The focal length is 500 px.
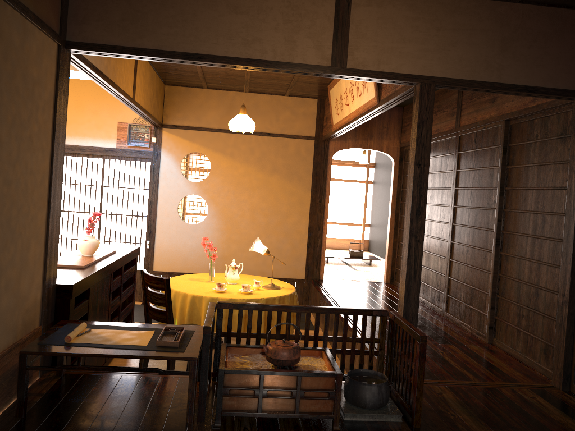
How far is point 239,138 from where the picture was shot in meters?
7.03

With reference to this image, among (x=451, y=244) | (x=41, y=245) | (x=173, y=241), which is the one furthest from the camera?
(x=173, y=241)

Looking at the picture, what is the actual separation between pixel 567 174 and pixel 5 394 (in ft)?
12.6

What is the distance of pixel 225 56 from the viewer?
3.14 m

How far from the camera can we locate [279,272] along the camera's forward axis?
713 cm

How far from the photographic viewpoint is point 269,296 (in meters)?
4.61

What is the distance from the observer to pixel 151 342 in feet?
9.03

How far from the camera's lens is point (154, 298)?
12.6ft

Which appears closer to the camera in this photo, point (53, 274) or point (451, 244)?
point (53, 274)

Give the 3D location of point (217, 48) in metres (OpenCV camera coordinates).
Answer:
(-0.44, -0.96, 3.14)

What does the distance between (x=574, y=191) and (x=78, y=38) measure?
11.2 feet

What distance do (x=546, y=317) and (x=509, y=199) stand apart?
43.1 inches

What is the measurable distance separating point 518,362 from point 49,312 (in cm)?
348

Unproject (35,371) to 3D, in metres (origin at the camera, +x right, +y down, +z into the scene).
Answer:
(-1.49, 1.00, 2.93)

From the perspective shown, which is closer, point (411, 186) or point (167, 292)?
point (411, 186)

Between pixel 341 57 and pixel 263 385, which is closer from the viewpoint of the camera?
pixel 263 385

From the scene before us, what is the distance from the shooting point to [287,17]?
3180 mm

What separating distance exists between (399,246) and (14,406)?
18.1 feet

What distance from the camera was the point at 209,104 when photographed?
698cm

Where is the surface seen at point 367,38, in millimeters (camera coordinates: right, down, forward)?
(520, -1057, 3233)

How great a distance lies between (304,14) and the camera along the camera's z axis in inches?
126

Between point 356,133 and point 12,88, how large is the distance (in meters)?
5.32

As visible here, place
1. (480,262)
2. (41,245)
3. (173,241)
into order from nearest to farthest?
(41,245), (480,262), (173,241)
